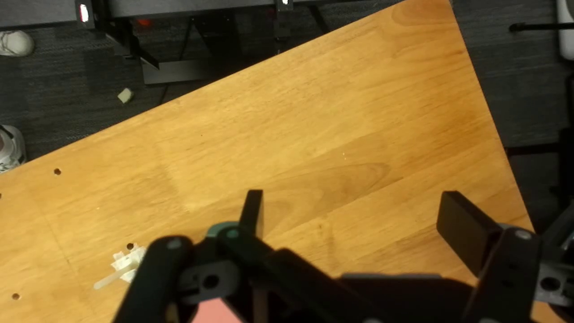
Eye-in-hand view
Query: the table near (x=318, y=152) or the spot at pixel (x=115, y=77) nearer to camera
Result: the table near (x=318, y=152)
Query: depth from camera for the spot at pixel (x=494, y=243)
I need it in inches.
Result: 4.6 in
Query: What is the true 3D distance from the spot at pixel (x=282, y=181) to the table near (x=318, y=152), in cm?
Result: 6.2 cm
